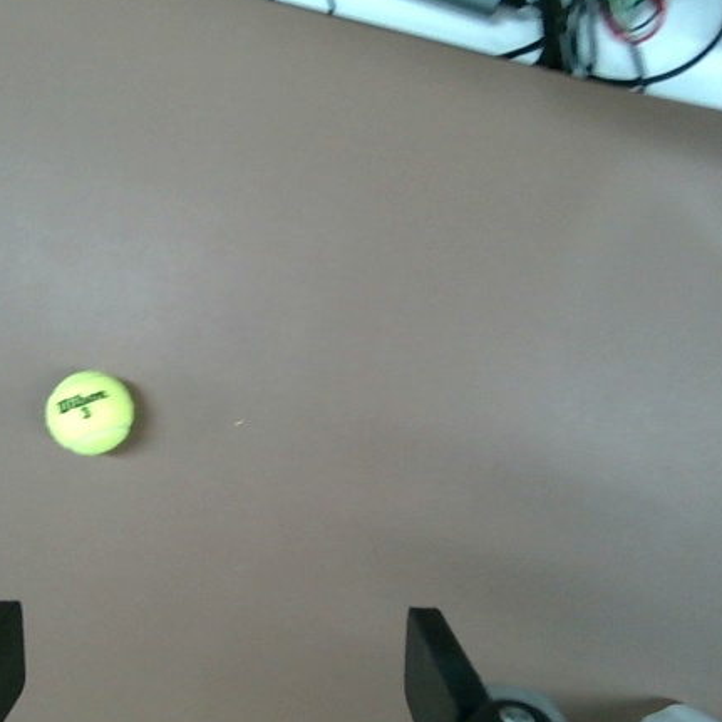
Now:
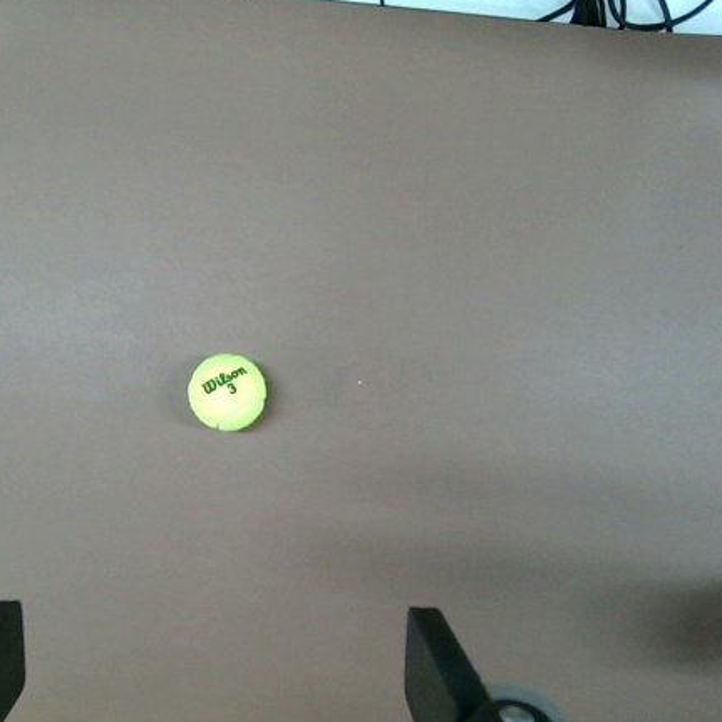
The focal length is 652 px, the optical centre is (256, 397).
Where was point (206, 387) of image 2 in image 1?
[61, 407]
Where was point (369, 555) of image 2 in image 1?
[220, 607]
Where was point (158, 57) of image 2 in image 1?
[79, 37]
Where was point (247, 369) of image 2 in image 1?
[109, 393]
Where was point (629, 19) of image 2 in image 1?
[598, 69]
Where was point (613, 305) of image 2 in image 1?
[528, 386]
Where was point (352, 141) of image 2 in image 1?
[272, 161]
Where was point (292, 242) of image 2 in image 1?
[190, 260]
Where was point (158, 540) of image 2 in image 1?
[5, 552]
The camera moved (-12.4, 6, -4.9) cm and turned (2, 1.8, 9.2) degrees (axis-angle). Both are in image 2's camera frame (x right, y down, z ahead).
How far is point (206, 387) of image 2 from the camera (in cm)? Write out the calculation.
Match in image 1: (61, 407)
Lens distortion: small
With the camera's turn undone = (61, 407) rotated by (-2, -1.8, -9.2) degrees = (44, 463)
Shift in x = 44 − 206 = -162 px
Pixels from centre = 44 − 256 = -212 px
Depth = (focal length × move right − pixels from centre × move ahead) / shift = (652 × (-12.4) − (-212) × (-4.9)) / (-162) = (-8084.8 − 1038.8) / (-162) = -9123.6 / (-162) = 56.3 cm
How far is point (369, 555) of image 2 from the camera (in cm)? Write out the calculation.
Match in image 1: (220, 607)
Lens distortion: small
With the camera's turn undone = (220, 607) rotated by (-2, -1.8, -9.2) degrees = (235, 637)
Shift in x = 235 − 369 = -134 px
Pixels from centre = 235 − 256 = -21 px
Depth = (focal length × move right − pixels from centre × move ahead) / shift = (652 × (-12.4) − (-21) × (-4.9)) / (-134) = (-8084.8 − 102.9) / (-134) = -8187.7 / (-134) = 61.1 cm
